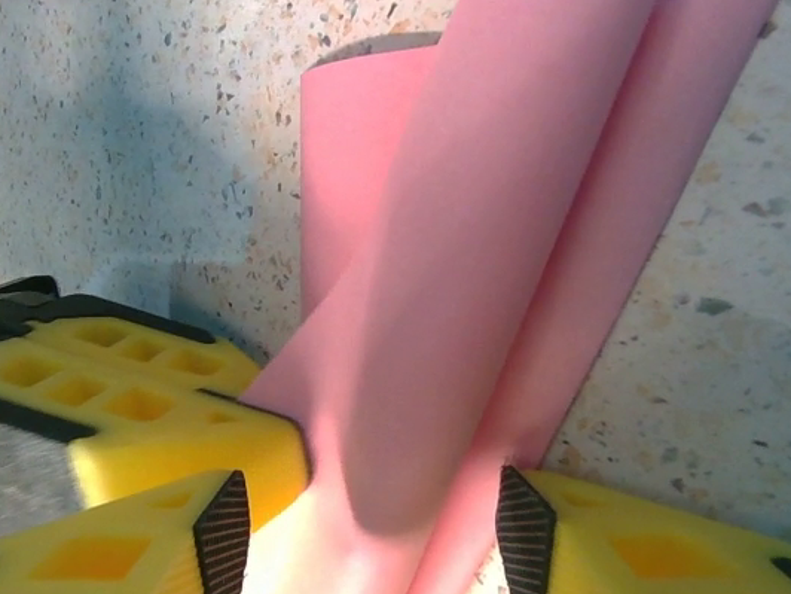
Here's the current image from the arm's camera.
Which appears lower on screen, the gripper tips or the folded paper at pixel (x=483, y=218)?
the gripper tips
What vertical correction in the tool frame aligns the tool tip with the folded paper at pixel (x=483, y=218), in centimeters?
up 4.5 centimetres
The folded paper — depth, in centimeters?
8.0 centimetres
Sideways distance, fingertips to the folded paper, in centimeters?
right 1.5 centimetres
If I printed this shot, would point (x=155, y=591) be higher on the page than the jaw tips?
no
